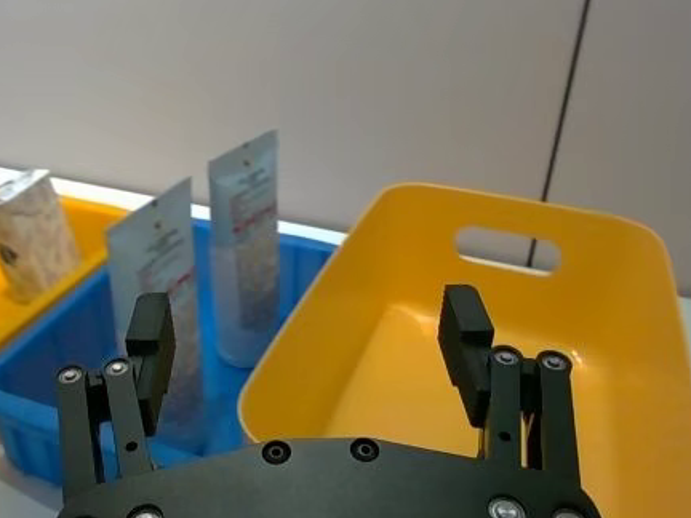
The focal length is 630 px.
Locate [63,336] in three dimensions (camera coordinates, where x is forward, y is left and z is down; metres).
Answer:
(0.411, 0.191, 0.053)

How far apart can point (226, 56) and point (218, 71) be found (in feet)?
0.061

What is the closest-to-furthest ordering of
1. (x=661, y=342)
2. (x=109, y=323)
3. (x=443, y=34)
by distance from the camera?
(x=661, y=342) → (x=109, y=323) → (x=443, y=34)

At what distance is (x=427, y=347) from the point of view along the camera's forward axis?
0.519m

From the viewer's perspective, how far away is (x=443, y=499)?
0.113 metres

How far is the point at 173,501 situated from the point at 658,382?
1.148 feet

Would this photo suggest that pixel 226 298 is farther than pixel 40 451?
Yes

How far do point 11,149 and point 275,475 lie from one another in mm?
783

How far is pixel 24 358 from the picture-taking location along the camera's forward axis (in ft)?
1.234

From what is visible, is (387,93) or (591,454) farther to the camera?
(387,93)

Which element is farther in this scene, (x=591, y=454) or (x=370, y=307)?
(x=370, y=307)

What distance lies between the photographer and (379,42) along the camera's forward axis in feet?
1.908

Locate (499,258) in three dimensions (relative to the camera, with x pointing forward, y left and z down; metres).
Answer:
(0.659, -0.156, -0.001)

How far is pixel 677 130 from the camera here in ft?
1.832

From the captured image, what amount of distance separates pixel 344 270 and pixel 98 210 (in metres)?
0.250

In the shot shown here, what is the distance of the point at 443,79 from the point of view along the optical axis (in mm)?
585

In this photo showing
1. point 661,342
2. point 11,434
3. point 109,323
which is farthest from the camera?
point 109,323

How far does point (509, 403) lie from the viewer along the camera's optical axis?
151mm

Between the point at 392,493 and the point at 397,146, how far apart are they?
53.9 centimetres

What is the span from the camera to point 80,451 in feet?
0.450

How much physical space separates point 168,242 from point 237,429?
165 mm

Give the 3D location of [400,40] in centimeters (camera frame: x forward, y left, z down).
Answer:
(57.7, -5.0, -20.0)

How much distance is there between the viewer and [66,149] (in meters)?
0.736
